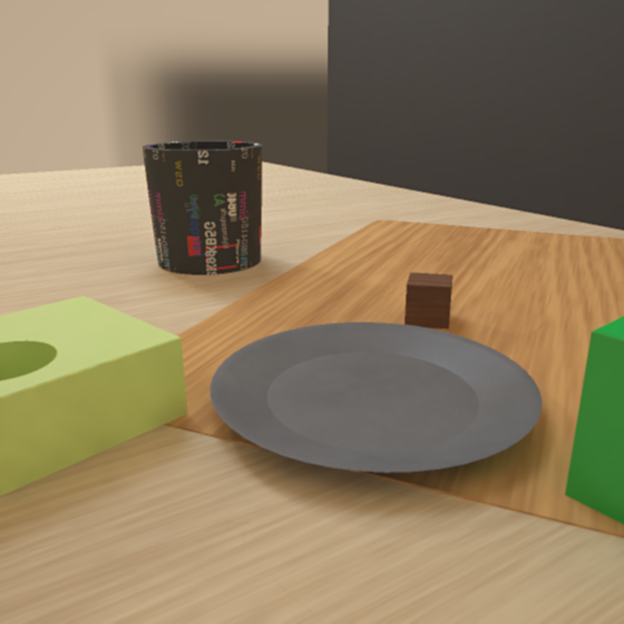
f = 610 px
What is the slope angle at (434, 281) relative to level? roughly 2 degrees
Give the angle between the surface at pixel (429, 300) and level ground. roughly 90 degrees
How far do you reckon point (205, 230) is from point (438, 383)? roughly 22.0 cm
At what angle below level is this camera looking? roughly 20 degrees
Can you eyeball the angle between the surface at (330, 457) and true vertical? roughly 72 degrees
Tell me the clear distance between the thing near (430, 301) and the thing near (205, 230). roughly 13.8 cm
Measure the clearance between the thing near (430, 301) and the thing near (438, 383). roughly 2.2 cm
